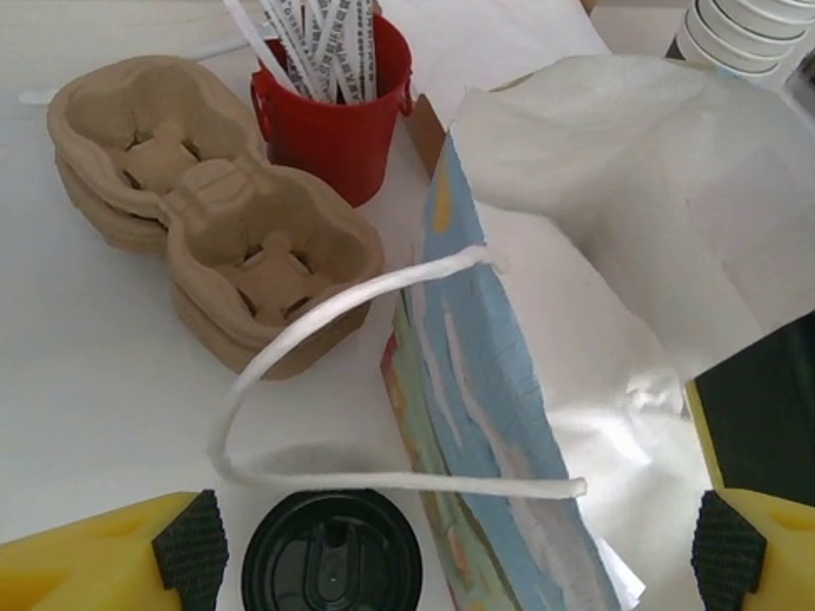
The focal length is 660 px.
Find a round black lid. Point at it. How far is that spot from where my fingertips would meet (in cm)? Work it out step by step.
Where the fingertips would meet: pixel (457, 523), depth ~ 9.4 cm
Round black lid: pixel (332, 581), depth ~ 34.1 cm
Forward = object depth - fingertip depth = 34.1 - 9.4 = 24.7 cm
Right of the fingertips ~ -6.1 cm
Down from the fingertips ~ 12.3 cm
Distance = sqrt(forward**2 + right**2 + down**2) = sqrt(24.7**2 + (-6.1)**2 + 12.3**2) = 28.3 cm
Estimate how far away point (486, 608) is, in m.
0.312
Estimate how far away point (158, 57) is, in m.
0.413
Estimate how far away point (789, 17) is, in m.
0.465
